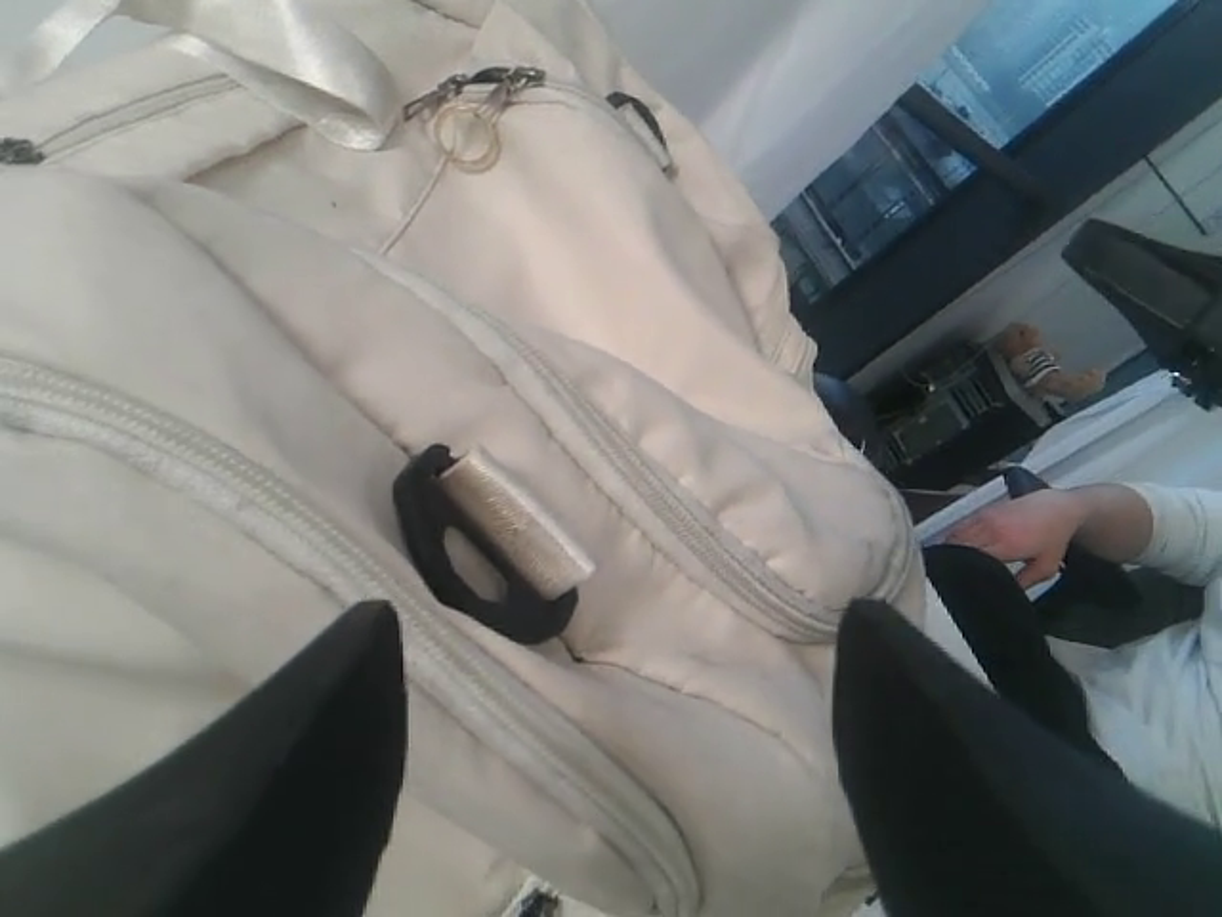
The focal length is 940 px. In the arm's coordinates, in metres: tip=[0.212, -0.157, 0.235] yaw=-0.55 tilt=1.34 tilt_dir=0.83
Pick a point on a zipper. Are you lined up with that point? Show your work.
Zipper: pixel (44, 402)
Spot straight below the gripper: (409, 822)
Error right in the image ≈ -0.074 m
Error up in the image ≈ 0.046 m
Image right, in the arm's axes = (cos(yaw), sin(yaw)) = (cos(-0.55), sin(-0.55)) = (0.853, -0.523)
Image up, in the arm's axes = (-sin(yaw), cos(yaw)) = (0.523, 0.853)
Move = error right × image right + error up × image up = -0.074 × (0.853, -0.523) + 0.046 × (0.523, 0.853) = (-0.039, 0.078) m
New position = tip + move = (0.212, -0.157) + (-0.039, 0.078) = (0.173, -0.079) m
Length of the move = √((-0.039)² + 0.078²) = 0.087 m
Lined up (within 0.02 m)? 0.087 ≥ 0.02, so no
